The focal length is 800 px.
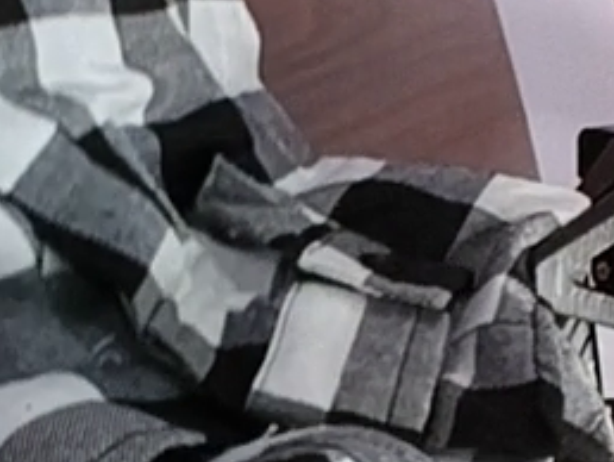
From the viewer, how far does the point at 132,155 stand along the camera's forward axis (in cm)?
21.4

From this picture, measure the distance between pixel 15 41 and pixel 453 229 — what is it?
136mm

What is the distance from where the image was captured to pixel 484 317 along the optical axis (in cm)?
20.0

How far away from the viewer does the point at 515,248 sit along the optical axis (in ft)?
0.750

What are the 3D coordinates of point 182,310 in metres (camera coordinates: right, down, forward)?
(-0.032, 0.021, 0.204)

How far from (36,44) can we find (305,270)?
91 millimetres

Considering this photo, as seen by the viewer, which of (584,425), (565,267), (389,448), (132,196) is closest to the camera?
(389,448)

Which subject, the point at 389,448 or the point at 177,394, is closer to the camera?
the point at 389,448

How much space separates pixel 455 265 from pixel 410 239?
0.021 meters

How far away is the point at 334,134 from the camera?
14.55 inches

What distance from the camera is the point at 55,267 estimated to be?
0.191 metres

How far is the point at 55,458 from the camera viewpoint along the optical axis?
124 mm

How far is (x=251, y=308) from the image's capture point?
208 millimetres

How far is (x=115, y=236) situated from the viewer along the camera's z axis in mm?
196

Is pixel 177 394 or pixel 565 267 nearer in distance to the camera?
pixel 177 394

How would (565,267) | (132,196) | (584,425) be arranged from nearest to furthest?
1. (584,425)
2. (132,196)
3. (565,267)

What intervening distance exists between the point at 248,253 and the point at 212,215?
0.018m

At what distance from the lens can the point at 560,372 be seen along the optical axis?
18.3cm

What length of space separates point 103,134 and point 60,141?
0.052 ft

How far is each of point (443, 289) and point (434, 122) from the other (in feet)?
0.946

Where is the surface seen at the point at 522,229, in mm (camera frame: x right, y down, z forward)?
(65, -1, 237)

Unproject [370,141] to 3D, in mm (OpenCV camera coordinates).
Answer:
(32, -44, 400)

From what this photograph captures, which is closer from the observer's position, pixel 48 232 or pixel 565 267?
pixel 48 232
